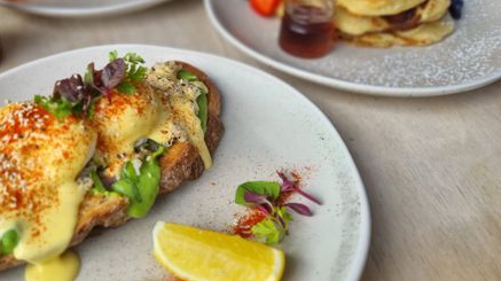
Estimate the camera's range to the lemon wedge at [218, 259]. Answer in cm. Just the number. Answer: 38.7
